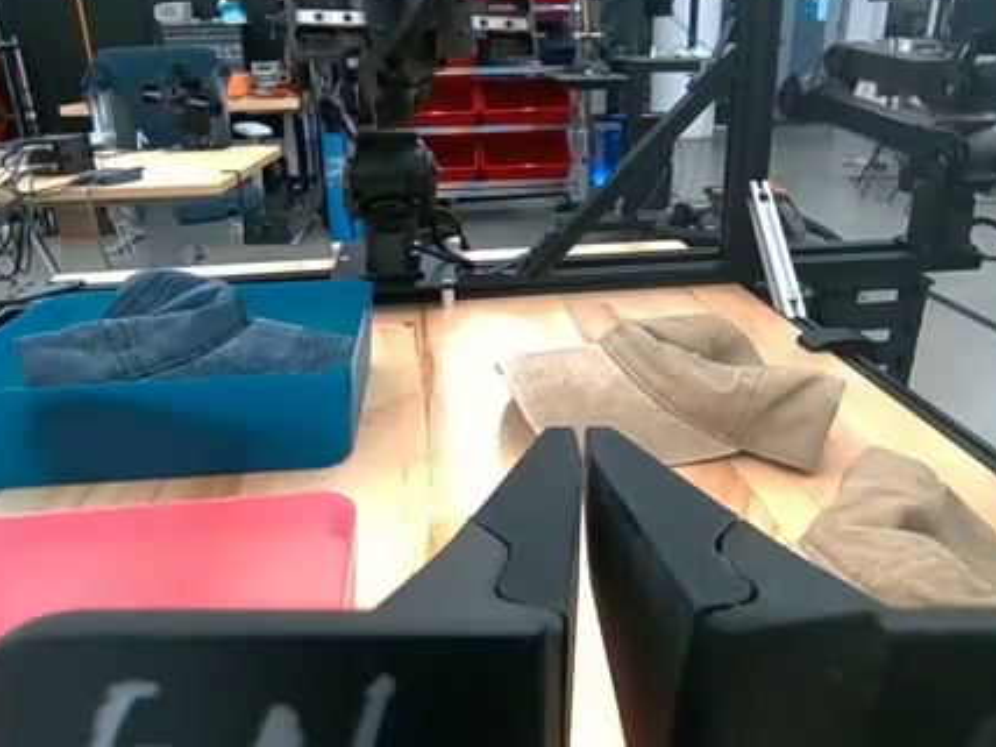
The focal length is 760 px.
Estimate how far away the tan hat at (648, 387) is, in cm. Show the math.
True span ≈ 20.7 cm
Endpoints: (507, 380), (840, 397)
Apparent span = sqrt((840 - 507)^2 + (397 - 380)^2) = 333 px
Distance = focal length * true span / apparent span = 760 * 20.7 / 333 = 47.2 cm
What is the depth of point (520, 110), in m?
3.62
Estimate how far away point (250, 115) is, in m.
3.51
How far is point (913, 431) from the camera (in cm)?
51.8
